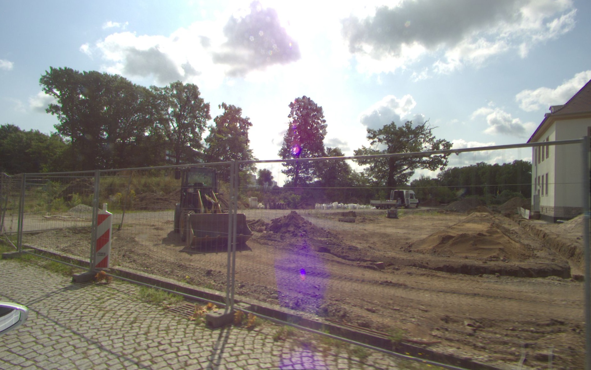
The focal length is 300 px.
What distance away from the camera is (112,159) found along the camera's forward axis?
6404 centimetres

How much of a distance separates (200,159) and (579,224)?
211 ft

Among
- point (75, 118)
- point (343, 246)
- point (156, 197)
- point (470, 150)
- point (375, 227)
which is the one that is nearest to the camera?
point (470, 150)

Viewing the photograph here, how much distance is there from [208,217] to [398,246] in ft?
26.9

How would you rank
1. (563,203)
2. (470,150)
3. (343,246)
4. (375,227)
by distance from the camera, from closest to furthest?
(470,150) < (343,246) < (375,227) < (563,203)

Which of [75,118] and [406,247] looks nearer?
[406,247]

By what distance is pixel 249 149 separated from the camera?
64901mm

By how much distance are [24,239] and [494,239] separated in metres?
15.3

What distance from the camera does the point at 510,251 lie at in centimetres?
1071

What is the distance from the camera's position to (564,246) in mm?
15892

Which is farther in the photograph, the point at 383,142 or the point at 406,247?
the point at 383,142

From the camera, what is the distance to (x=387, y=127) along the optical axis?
66998 millimetres

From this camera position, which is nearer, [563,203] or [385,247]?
[385,247]

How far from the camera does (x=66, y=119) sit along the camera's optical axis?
6763cm

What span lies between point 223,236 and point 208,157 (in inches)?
2508

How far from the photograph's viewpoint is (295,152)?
6583 centimetres

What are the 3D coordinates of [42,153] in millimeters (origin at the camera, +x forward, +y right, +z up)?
(69351, -58136, 8226)

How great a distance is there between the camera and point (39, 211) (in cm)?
1872

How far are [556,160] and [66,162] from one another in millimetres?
82295

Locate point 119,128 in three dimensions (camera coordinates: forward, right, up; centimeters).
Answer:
(6493, -3779, 1283)

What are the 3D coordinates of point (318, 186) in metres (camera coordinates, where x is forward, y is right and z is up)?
(60.09, 4.48, 0.88)

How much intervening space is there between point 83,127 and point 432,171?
83394mm

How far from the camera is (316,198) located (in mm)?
50781
